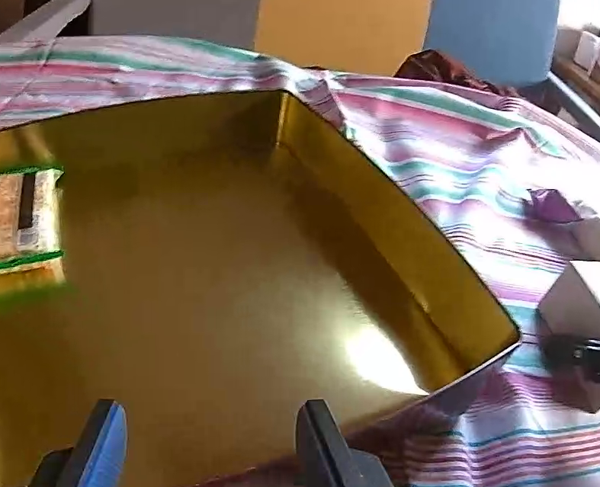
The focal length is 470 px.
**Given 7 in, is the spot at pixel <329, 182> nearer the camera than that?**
Nope

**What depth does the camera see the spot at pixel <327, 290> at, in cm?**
It's 28.9 cm away.

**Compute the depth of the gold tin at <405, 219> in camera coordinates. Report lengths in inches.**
11.3 in from the camera.

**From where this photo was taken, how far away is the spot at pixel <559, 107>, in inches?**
The camera is 39.8 in from the spot at pixel <559, 107>.

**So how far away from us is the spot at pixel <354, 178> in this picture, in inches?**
I'd estimate 12.7 in.

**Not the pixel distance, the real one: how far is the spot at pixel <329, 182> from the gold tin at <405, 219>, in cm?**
I get 7.9 cm.

